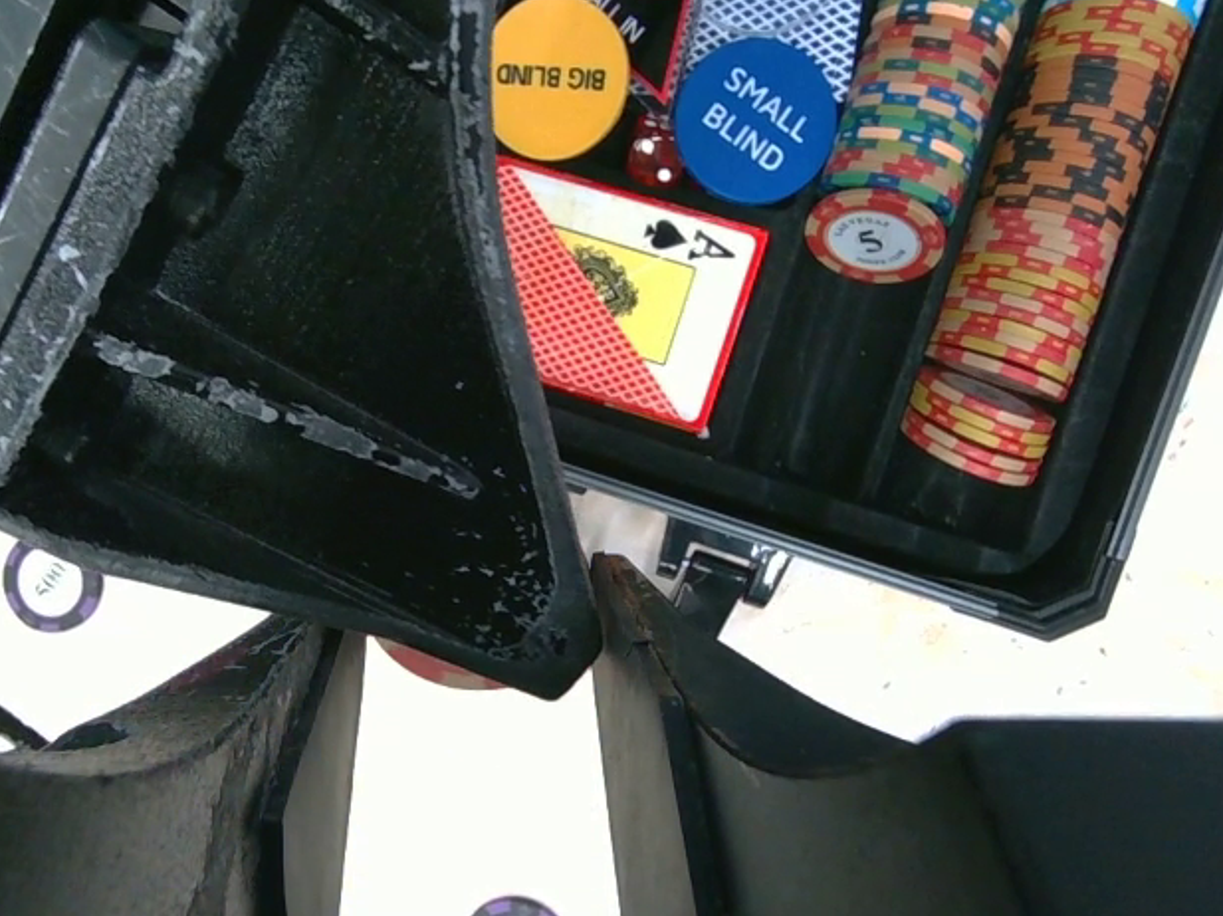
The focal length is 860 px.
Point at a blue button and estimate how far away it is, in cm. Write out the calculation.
Pixel: (754, 106)
Edge pixels: (755, 38), (755, 203)
Size in pixels = 203 − 38 = 165 px
Real size ≈ 4.8 cm
Distance from the camera = focal length × real size ÷ size in pixels = 860 × 4.8 ÷ 165 = 25.0 cm
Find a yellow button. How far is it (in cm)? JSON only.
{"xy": [561, 52], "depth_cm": 25.7}
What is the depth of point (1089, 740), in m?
0.03
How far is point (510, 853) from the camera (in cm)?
30.3
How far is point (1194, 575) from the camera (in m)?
0.27
